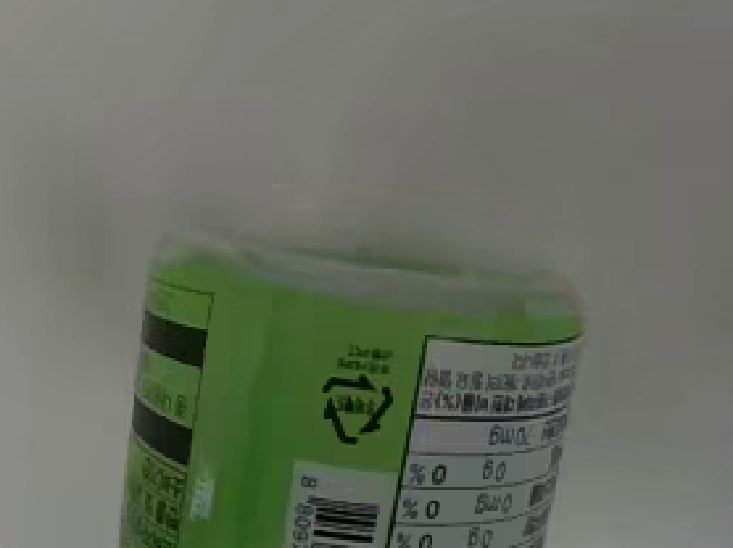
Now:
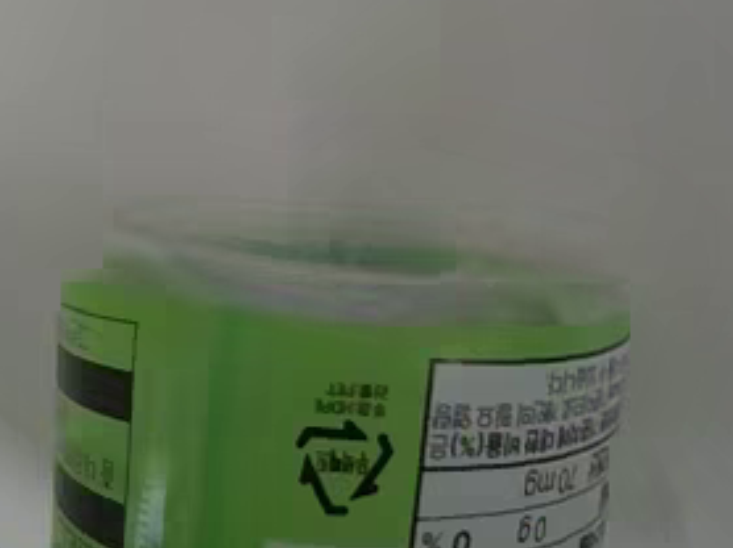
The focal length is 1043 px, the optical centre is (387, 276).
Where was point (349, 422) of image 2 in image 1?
[362, 376]
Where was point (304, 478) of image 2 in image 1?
[327, 414]
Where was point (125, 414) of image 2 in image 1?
[198, 362]
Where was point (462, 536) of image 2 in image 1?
[440, 468]
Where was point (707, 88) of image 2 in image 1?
[674, 145]
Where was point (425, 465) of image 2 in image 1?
[416, 412]
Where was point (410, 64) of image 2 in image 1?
[434, 110]
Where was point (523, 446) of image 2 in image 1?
[490, 406]
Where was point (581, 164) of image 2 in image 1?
[568, 200]
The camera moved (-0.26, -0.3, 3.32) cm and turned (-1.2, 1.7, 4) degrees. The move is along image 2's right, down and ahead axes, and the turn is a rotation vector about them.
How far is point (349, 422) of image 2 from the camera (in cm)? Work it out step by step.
Match in image 1: (362, 376)
Lens distortion: small
With the camera's turn undone = (362, 376) rotated by (1.2, -1.7, -4) degrees = (337, 357)
Parallax in y = 357 - 422 = -65 px
Pixels from centre = 357 - 276 = 81 px
Depth = (focal length * move down - pixels from centre * move ahead) / parallax = (1043 * (-0.3) - 81 * 3.32) / (-65) = (-312.9 - 268.92) / (-65) = -581.82 / (-65) = 9.0 cm
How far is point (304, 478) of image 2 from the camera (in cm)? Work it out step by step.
Match in image 1: (327, 414)
Lens distortion: small
With the camera's turn undone = (327, 414) rotated by (1.2, -1.7, -4) degrees = (305, 397)
Parallax in y = 397 - 478 = -81 px
Pixels from centre = 397 - 276 = 121 px
Depth = (focal length * move down - pixels from centre * move ahead) / parallax = (1043 * (-0.3) - 121 * 3.32) / (-81) = (-312.9 - 401.72) / (-81) = -714.62 / (-81) = 8.8 cm
